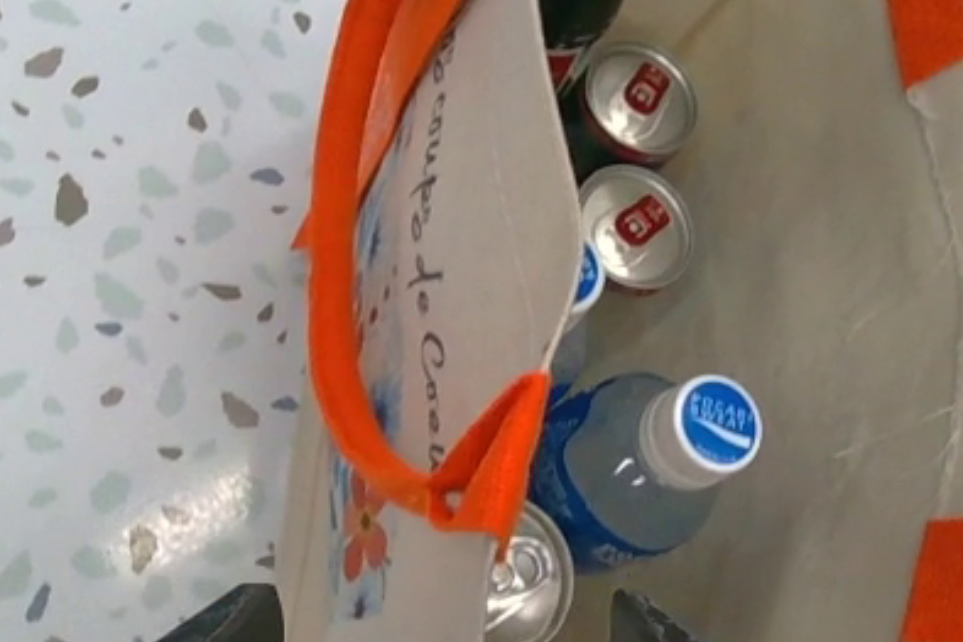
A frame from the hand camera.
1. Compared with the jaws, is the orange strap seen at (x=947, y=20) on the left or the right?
Right for the orange strap seen at (x=947, y=20).
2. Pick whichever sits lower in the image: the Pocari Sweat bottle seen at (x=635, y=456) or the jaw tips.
In the image, the jaw tips appear lower than the Pocari Sweat bottle seen at (x=635, y=456).
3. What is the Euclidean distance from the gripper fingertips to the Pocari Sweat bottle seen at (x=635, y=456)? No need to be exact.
I'd put it at 157 mm.
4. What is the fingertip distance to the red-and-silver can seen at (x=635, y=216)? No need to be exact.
The red-and-silver can seen at (x=635, y=216) is 258 mm away.
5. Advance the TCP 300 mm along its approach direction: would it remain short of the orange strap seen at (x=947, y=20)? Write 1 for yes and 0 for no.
0
